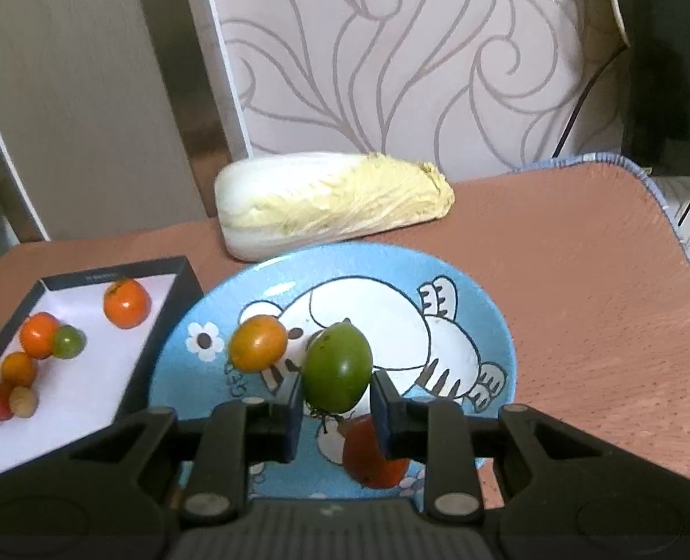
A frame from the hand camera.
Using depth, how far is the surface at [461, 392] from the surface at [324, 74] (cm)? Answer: 37.5 cm
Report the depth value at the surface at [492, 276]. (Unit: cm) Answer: 29.7 cm
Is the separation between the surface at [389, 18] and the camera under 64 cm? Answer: Yes
